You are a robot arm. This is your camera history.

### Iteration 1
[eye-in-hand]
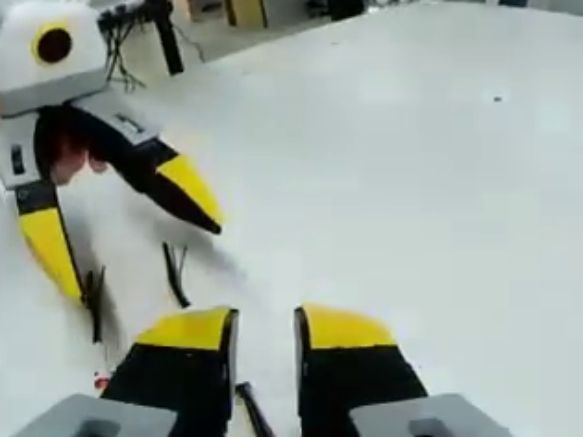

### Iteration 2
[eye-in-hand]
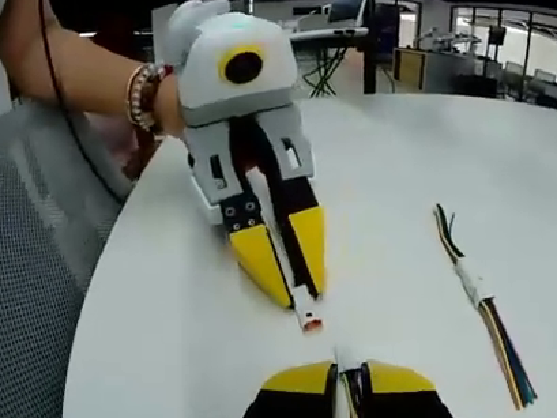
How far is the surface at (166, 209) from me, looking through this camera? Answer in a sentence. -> Measured from the camera, the surface at (166, 209) is 272 mm away.
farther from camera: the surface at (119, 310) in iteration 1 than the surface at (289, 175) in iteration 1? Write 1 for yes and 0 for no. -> 0
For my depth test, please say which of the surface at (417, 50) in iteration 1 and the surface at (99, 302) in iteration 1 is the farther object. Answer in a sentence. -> Measured from the camera, the farther of the surface at (417, 50) in iteration 1 and the surface at (99, 302) in iteration 1 is the surface at (417, 50) in iteration 1.
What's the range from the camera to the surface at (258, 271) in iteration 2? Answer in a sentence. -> Seen from the camera, the surface at (258, 271) in iteration 2 lies at a depth of 154 mm.
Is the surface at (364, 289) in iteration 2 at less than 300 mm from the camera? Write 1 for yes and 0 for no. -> 1
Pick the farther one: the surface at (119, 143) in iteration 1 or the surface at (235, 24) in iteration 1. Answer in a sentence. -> Of the surface at (119, 143) in iteration 1 and the surface at (235, 24) in iteration 1, the one farther from the camera is the surface at (235, 24) in iteration 1.
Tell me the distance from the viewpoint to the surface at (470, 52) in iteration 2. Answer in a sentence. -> Looking through the camera, the surface at (470, 52) in iteration 2 is about 3781 mm away.
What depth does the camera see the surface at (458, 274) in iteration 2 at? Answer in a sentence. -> The camera is separated from the surface at (458, 274) in iteration 2 by 152 mm.
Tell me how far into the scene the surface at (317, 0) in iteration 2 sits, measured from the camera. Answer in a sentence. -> The z-distance from the camera to the surface at (317, 0) in iteration 2 is 4718 mm.
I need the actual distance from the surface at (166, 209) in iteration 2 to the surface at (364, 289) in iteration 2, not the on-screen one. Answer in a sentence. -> The straight-line distance between the surface at (166, 209) in iteration 2 and the surface at (364, 289) in iteration 2 is 203 mm.
